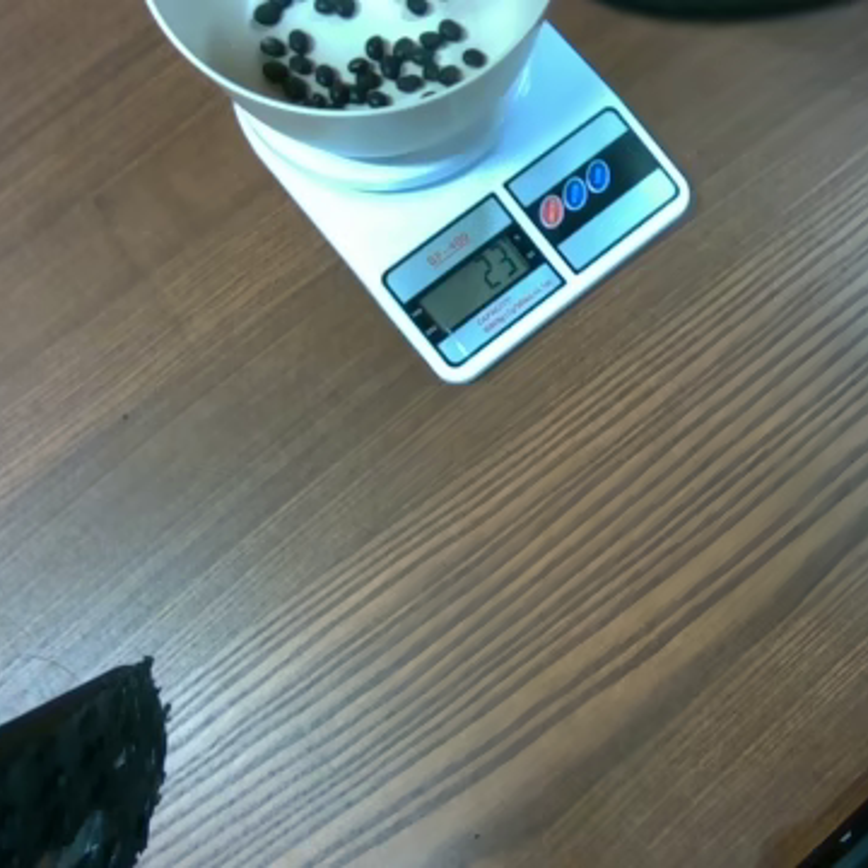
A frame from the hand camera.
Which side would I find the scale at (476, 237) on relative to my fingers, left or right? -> left
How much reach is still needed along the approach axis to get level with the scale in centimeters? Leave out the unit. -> 29.5
